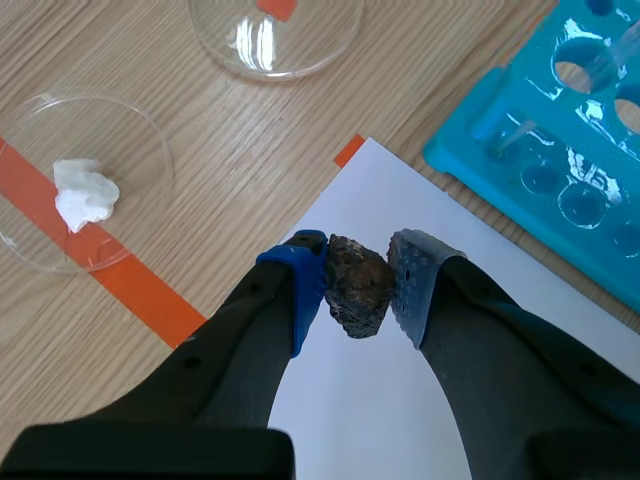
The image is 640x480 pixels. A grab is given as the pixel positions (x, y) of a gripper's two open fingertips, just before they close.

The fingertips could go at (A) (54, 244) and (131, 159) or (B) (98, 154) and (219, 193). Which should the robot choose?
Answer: A

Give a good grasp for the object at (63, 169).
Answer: [[46, 206], [144, 186]]

